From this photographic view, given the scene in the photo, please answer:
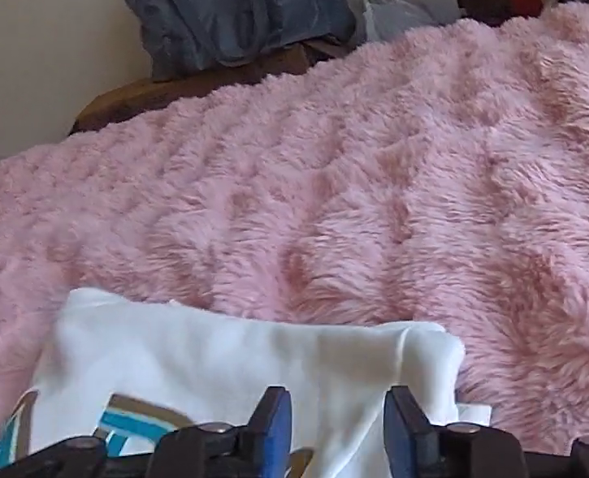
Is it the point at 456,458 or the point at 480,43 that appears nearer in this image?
the point at 456,458

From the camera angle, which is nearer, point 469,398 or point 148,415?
point 469,398

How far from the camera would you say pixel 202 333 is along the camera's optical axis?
1.050 ft

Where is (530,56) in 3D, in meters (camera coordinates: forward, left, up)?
(0.560, -0.235, 0.187)

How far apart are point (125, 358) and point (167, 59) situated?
1265 mm

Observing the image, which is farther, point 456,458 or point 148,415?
point 148,415

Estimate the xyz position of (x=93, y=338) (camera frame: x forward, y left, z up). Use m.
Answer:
(0.326, 0.114, -0.055)

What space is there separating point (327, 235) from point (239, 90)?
0.466 m

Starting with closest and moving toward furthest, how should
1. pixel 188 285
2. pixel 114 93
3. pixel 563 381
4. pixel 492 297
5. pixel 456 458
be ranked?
pixel 456 458, pixel 563 381, pixel 492 297, pixel 188 285, pixel 114 93

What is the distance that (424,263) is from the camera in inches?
12.16

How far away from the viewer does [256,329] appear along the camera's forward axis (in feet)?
1.027

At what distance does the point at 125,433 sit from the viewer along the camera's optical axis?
10.84 inches

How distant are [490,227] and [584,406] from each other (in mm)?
137

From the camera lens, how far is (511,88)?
1.653ft

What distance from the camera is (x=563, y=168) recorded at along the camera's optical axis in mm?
353

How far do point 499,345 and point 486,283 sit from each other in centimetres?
4.0

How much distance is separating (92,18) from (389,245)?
1.589 meters

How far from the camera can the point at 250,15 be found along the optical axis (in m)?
1.347

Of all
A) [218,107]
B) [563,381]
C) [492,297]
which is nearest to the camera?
[563,381]

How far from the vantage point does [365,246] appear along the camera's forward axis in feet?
1.139

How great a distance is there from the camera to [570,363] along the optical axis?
0.226 metres

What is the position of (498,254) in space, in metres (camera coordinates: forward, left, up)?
(0.294, -0.103, -0.007)

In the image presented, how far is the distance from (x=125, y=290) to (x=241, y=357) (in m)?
0.141
